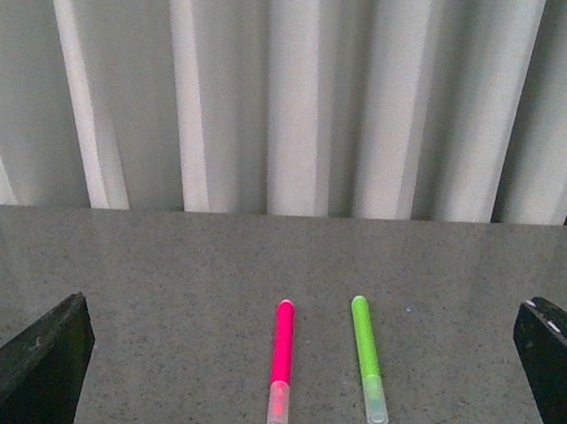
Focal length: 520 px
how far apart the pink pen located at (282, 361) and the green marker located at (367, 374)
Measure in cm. 7.0 cm
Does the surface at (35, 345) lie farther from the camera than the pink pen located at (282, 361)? No
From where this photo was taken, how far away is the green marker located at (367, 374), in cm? 42.7 cm
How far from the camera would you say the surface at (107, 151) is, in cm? 61.4 cm
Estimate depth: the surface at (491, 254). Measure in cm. 60.2 cm
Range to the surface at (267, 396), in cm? 41.4 cm
